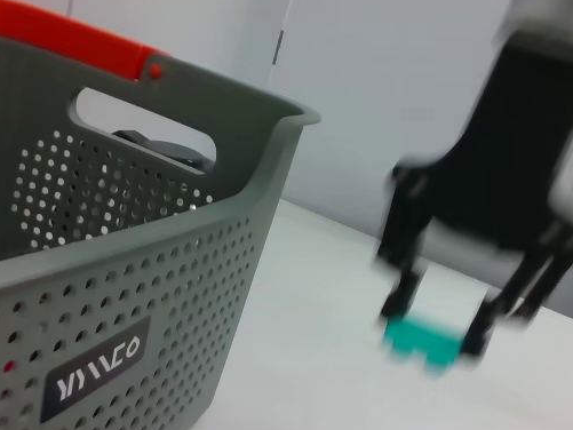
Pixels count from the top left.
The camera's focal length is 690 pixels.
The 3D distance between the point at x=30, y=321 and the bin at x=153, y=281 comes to 6.8 cm.
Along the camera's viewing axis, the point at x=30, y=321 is 21.3 cm out.
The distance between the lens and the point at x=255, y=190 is 33.2 cm.
